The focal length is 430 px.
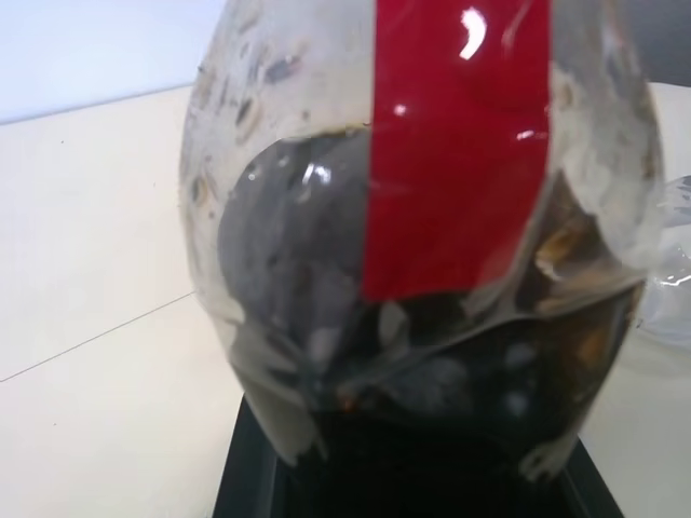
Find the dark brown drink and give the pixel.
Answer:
[432, 379]

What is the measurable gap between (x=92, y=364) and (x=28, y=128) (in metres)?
0.39

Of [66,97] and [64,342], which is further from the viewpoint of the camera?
[66,97]

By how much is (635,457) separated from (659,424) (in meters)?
0.02

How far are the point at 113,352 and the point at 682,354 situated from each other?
28.4 cm

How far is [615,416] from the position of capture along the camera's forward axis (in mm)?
190

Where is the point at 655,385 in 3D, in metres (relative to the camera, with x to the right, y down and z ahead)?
(0.149, 0.060, 0.201)

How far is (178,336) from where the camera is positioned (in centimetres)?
21.5

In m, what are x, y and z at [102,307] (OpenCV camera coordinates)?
(-0.133, 0.026, 0.231)

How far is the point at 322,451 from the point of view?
7.0 cm

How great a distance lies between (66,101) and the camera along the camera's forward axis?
487 mm

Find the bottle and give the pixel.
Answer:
[302, 215]

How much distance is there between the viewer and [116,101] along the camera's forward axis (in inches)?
20.41

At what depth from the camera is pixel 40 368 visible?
19.9 centimetres

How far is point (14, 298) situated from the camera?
23.7 cm

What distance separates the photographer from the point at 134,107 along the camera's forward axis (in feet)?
1.65

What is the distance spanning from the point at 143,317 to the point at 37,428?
2.64 inches
